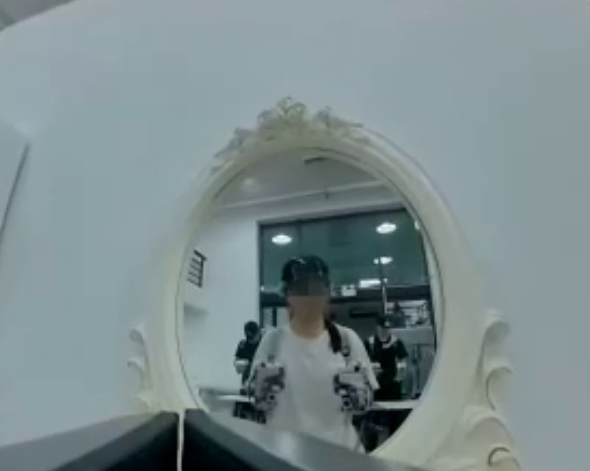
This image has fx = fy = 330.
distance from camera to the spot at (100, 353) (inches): 22.3
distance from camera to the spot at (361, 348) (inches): 20.2
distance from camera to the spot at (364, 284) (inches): 21.8
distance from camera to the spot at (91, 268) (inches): 25.4
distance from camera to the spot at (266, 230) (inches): 24.4
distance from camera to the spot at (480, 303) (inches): 18.2
